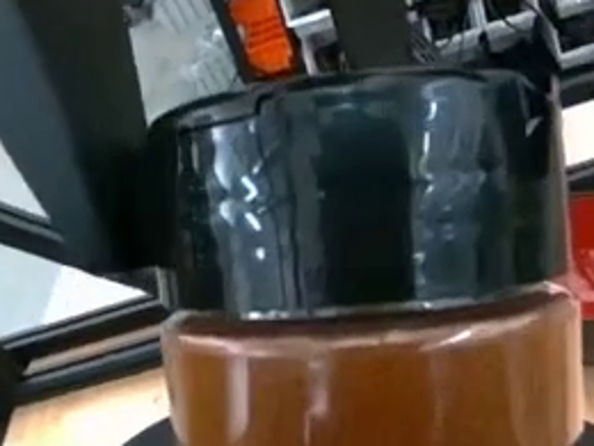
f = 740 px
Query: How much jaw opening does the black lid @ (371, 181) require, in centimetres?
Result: 1.9 centimetres
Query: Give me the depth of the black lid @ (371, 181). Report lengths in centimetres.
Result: 6.1 centimetres
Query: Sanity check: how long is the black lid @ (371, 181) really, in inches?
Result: 1.5 inches
